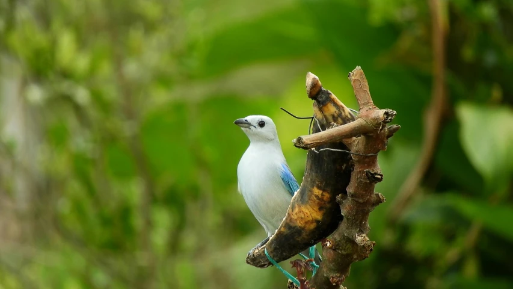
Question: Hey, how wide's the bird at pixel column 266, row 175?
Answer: 5.0 cm

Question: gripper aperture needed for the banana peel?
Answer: 3.8 cm

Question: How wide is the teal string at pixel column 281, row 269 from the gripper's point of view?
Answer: 0.3 cm

